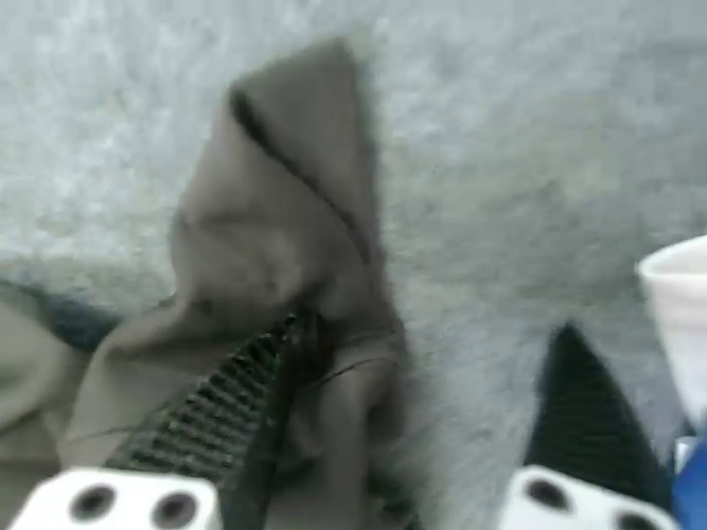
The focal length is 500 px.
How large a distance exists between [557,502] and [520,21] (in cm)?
8.3

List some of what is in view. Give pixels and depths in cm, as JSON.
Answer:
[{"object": "olive shirt", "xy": [288, 221], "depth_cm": 10.6}]

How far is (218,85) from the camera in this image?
0.10 m

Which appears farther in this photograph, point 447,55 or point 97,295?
point 97,295

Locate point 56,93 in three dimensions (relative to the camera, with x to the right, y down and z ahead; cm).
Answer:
(-6.1, -3.4, 10.5)

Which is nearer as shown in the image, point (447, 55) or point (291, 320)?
point (447, 55)

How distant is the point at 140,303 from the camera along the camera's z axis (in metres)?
0.13

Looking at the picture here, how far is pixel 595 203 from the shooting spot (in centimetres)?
10.9

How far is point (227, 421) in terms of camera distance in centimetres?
9.4

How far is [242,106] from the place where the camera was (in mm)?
99

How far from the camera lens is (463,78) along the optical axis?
0.327 ft

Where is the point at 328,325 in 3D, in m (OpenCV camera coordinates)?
(-0.005, 0.016, 0.121)

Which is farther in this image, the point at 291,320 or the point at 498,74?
the point at 291,320

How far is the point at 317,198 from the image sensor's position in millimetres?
104

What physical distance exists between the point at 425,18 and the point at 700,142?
2.43 inches

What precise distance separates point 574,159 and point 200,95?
0.08 meters

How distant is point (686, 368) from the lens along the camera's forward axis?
124mm

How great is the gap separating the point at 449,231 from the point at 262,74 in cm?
5.2
